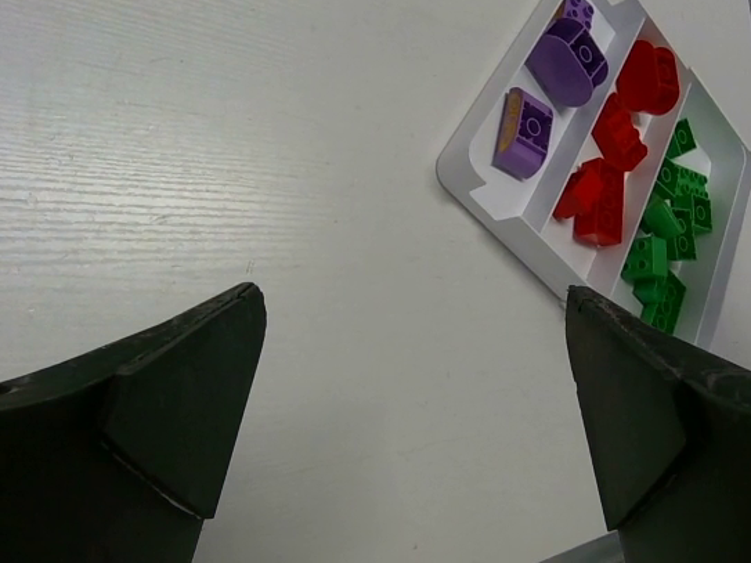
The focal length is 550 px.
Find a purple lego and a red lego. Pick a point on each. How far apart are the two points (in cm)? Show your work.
Purple lego: at (527, 119), depth ≈ 39.3 cm
Red lego: at (598, 227), depth ≈ 41.7 cm
Offset across the image ≈ 9.7 cm
Depth offset = 41.7 − 39.3 = 2.4 cm
Straight-line distance = √(offset across the image² + depth offset²) = √(9.7² + 2.4²) = 10.0 cm
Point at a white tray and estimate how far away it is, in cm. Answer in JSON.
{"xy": [484, 197], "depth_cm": 38.5}
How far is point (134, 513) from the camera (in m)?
0.09
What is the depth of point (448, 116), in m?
0.38
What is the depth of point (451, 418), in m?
0.35
